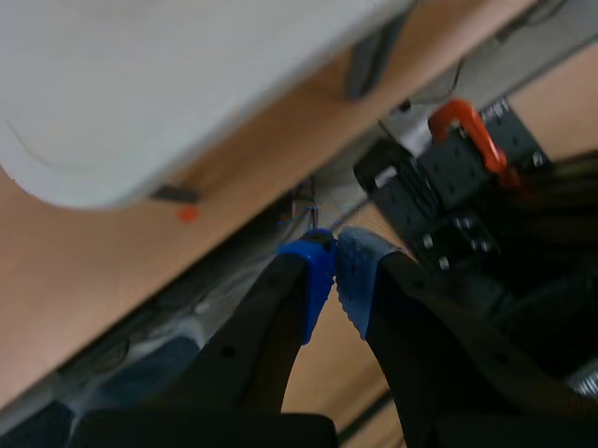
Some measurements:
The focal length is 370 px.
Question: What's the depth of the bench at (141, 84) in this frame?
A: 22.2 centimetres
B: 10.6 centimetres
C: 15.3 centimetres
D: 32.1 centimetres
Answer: A

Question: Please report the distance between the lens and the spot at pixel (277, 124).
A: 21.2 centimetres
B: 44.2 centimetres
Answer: B

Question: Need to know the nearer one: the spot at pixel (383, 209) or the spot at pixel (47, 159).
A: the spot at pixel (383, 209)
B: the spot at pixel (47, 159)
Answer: B

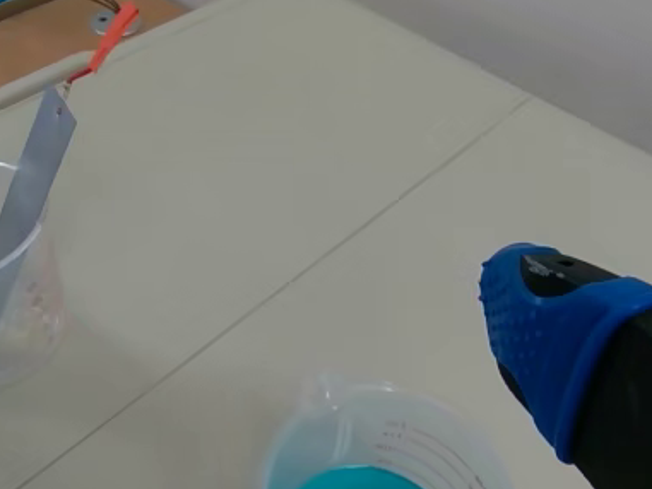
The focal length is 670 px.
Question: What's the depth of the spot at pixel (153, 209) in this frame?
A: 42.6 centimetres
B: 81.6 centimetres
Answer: A

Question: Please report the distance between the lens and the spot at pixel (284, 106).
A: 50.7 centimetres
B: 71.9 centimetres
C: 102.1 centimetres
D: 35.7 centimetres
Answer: A

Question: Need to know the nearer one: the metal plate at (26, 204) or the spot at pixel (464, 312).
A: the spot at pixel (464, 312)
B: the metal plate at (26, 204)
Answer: B

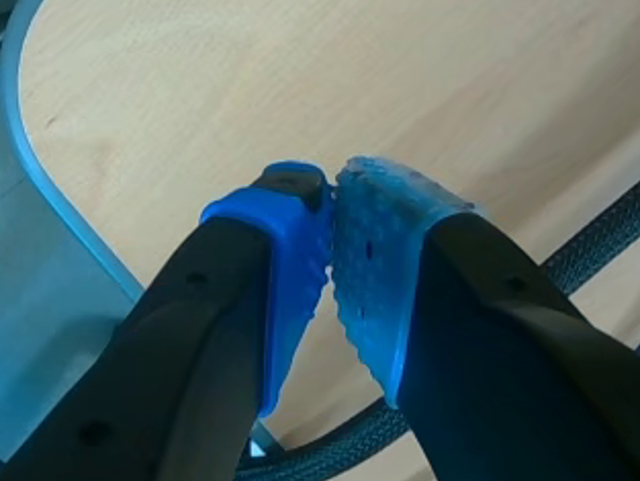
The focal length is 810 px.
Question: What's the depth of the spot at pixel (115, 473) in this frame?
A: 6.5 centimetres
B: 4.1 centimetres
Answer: A

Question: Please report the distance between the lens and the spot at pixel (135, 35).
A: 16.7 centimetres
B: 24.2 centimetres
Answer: B

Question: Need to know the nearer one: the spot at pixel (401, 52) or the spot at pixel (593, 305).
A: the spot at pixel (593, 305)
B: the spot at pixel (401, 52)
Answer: B

